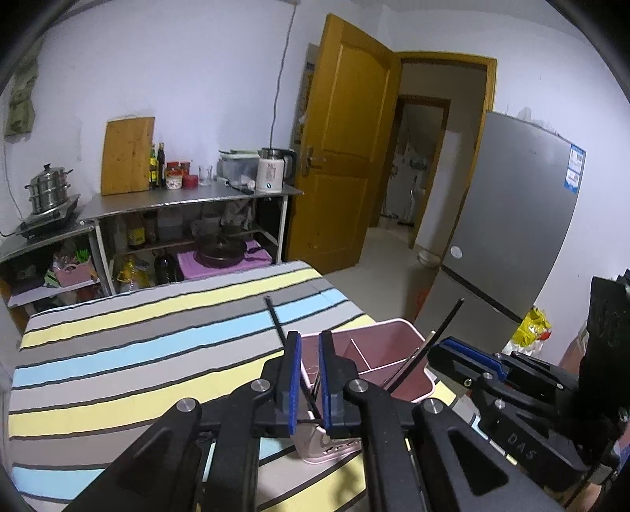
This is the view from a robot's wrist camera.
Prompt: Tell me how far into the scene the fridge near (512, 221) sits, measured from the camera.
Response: Close to 69.3 cm.

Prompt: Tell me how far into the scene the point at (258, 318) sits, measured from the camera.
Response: Close to 43.8 cm.

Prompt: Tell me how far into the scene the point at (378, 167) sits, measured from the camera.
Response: Close to 175.6 cm.

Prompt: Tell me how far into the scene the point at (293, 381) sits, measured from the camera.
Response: Close to 8.1 cm.

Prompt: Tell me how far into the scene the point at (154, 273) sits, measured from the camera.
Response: Close to 132.9 cm.

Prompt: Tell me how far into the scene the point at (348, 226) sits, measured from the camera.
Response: Close to 187.6 cm.

